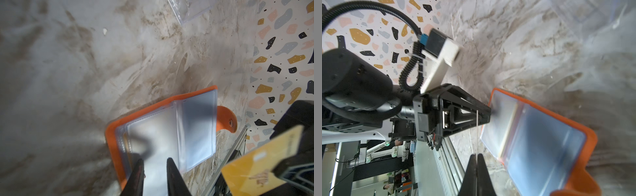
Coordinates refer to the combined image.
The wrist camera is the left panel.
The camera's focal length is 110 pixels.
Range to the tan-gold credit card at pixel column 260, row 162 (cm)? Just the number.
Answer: 8
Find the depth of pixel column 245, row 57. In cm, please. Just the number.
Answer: 36
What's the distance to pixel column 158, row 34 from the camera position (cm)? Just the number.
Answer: 10
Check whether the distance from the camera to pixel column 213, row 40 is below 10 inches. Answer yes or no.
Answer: Yes.
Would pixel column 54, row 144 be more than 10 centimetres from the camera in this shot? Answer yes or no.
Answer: No.
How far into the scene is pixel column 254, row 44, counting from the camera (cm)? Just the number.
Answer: 43
